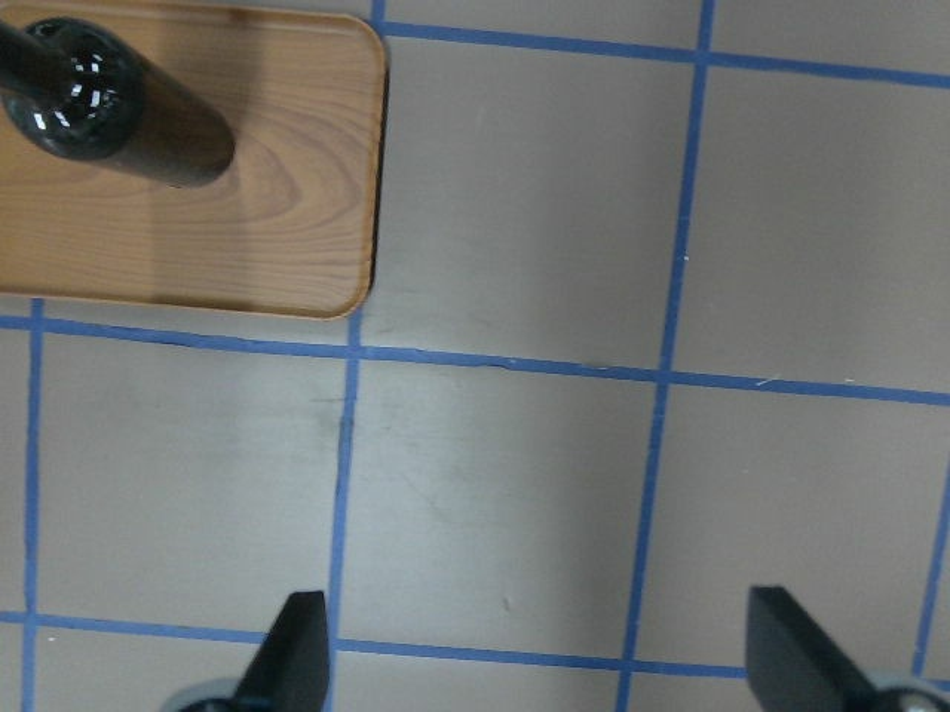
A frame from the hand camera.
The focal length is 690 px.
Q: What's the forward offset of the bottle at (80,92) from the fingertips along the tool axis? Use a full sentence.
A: The remaining forward travel before the fingers are even with the bottle at (80,92) is 19.1 cm.
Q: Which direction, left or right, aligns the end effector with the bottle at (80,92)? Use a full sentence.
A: Horizontally, the bottle at (80,92) is offset from the gripper to the left.
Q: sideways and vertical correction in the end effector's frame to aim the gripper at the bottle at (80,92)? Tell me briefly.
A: It's 20.6 cm to the left and 16.8 cm up.
